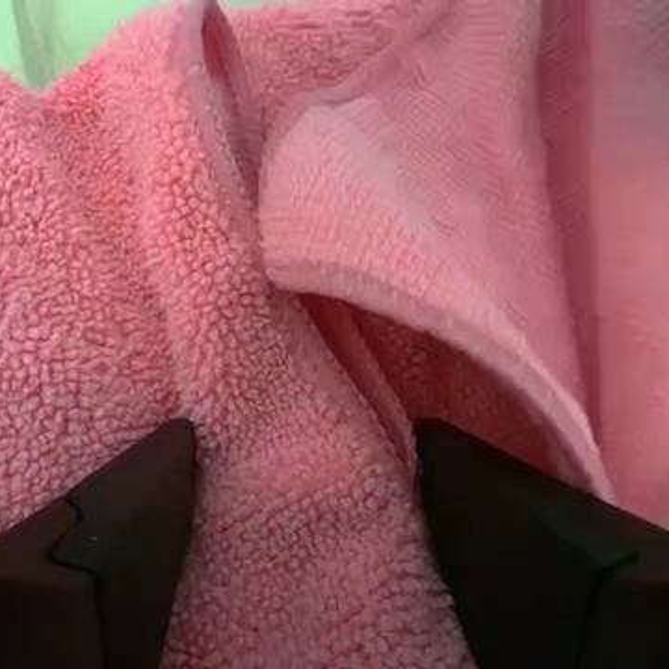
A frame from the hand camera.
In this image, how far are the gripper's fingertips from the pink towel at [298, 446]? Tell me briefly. The Euclidean distance from the gripper fingertips to the pink towel at [298, 446] is 12 mm.
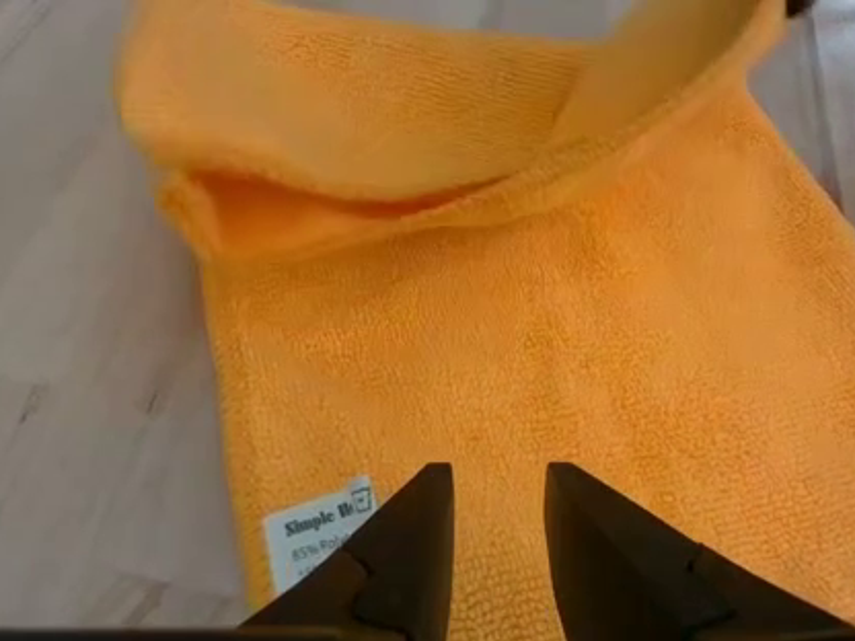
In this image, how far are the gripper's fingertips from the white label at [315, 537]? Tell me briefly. The Euclidean distance from the gripper fingertips to the white label at [315, 537] is 51 mm.
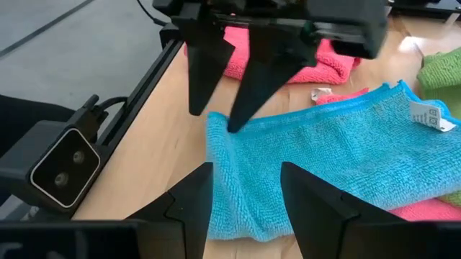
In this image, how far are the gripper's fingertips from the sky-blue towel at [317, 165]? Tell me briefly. The Euclidean distance from the gripper fingertips to the sky-blue towel at [317, 165] is 99 mm.
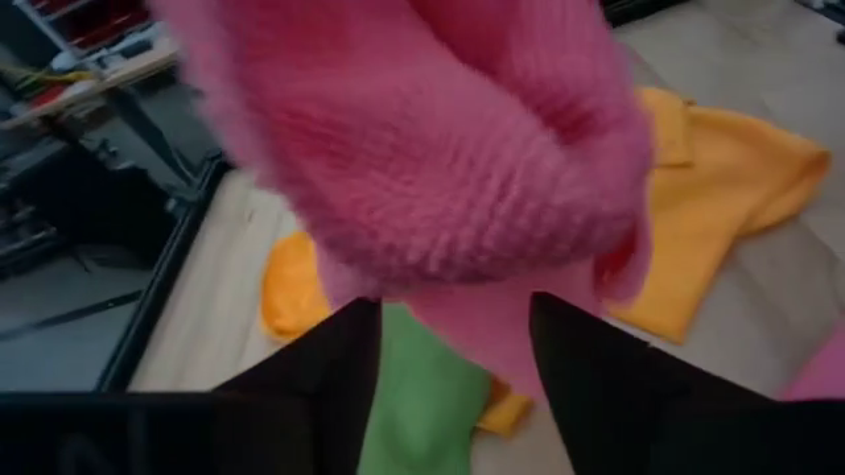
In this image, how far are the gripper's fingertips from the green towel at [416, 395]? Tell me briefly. The Euclidean distance from the gripper fingertips to the green towel at [416, 395] is 171 mm.
